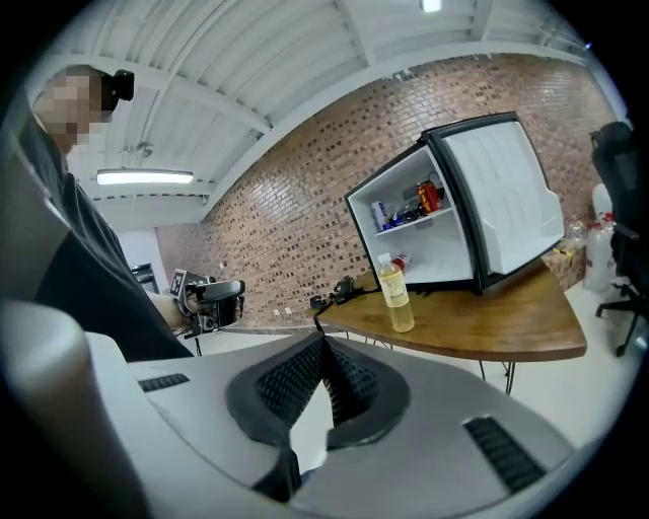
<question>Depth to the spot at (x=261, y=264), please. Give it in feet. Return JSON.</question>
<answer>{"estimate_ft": 7.4}</answer>
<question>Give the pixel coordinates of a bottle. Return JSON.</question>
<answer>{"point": [394, 295]}</answer>
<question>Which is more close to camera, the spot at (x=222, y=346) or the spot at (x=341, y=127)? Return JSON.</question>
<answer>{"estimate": "spot at (x=341, y=127)"}</answer>
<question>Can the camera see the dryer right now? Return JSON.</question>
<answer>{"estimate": false}</answer>
